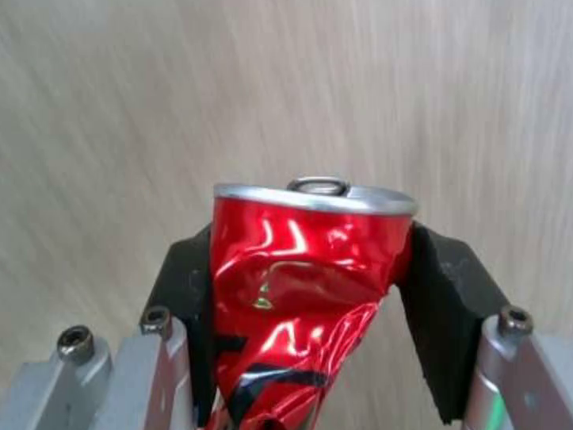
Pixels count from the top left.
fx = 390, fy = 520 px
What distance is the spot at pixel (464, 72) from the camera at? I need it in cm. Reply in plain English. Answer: Measured from the camera, the spot at pixel (464, 72) is 17.3 centimeters away.
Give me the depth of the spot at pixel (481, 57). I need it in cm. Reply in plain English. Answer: The distance from the camera to the spot at pixel (481, 57) is 17.3 centimeters.
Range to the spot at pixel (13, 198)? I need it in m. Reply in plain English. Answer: The spot at pixel (13, 198) sits 0.226 meters from the camera.
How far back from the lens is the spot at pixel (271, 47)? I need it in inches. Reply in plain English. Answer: The camera sees the spot at pixel (271, 47) at a depth of 7.9 inches.
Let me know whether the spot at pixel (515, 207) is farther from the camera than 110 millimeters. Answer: Yes.
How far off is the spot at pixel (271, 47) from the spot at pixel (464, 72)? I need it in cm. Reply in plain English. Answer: Straight-line distance, the spot at pixel (464, 72) to the spot at pixel (271, 47): 9.2 centimeters.
